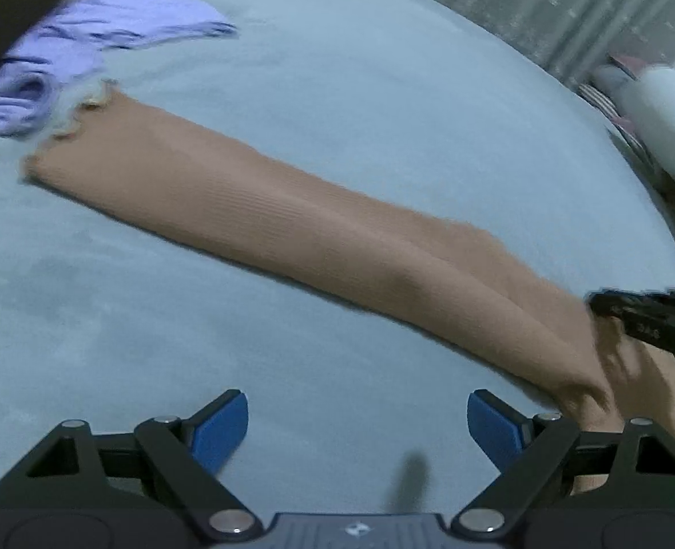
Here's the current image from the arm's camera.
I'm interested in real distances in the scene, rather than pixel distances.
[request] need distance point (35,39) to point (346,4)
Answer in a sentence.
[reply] The straight-line distance between point (35,39) and point (346,4) is 21.1 in.
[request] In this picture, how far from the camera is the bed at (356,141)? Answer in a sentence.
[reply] The z-distance from the camera to the bed at (356,141) is 12.6 in.
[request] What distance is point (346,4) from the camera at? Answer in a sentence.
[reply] The z-distance from the camera to point (346,4) is 24.4 in.
